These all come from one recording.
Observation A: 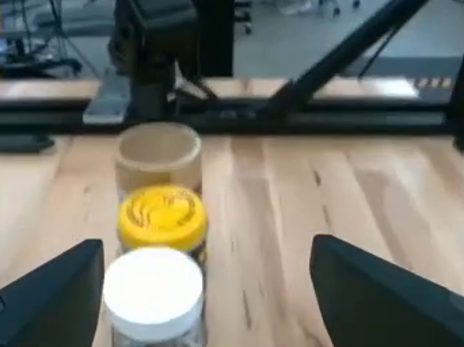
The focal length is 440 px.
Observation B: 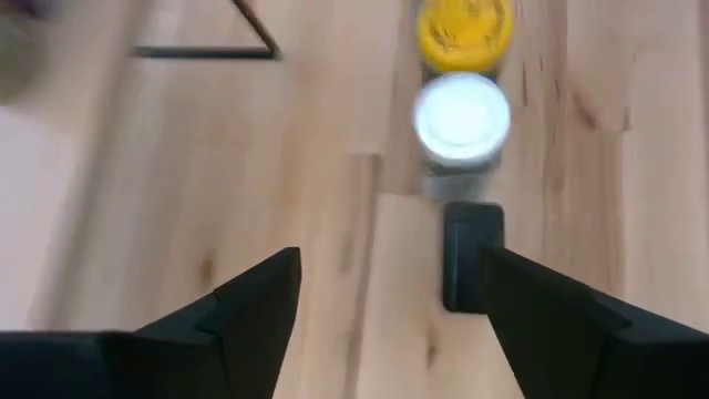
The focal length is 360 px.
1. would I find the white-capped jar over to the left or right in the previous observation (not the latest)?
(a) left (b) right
(a)
